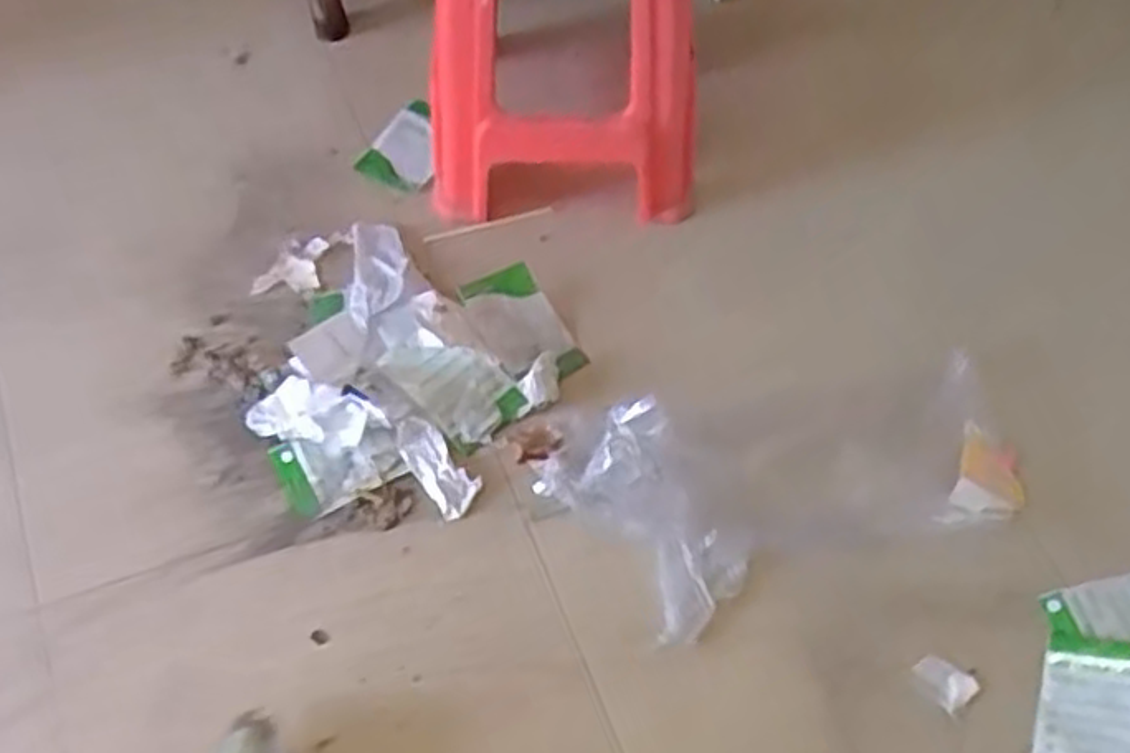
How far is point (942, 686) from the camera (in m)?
1.185
